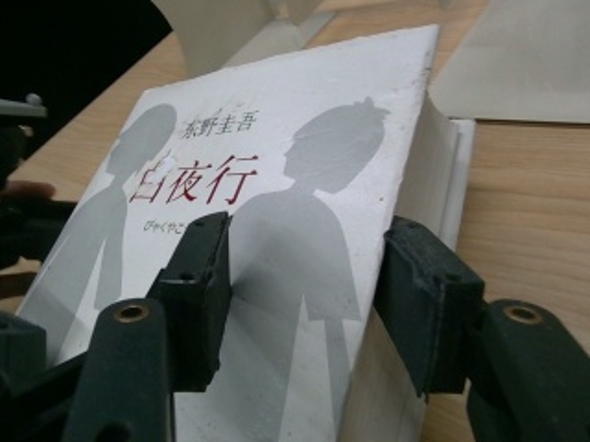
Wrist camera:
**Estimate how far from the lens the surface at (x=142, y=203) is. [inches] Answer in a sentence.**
From the lens, the surface at (x=142, y=203) is about 6.5 in away.

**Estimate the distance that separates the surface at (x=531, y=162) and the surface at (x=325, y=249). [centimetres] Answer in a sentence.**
The vector from the surface at (x=531, y=162) to the surface at (x=325, y=249) has a length of 12.0 cm.

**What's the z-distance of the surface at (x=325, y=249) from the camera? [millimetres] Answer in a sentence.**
From the lens, the surface at (x=325, y=249) is about 97 mm away.

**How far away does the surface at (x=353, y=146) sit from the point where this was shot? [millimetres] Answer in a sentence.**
The camera sees the surface at (x=353, y=146) at a depth of 112 mm.

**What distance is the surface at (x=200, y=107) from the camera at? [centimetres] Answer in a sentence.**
Measured from the camera, the surface at (x=200, y=107) is 18.2 cm away.

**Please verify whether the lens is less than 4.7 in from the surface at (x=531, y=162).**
no

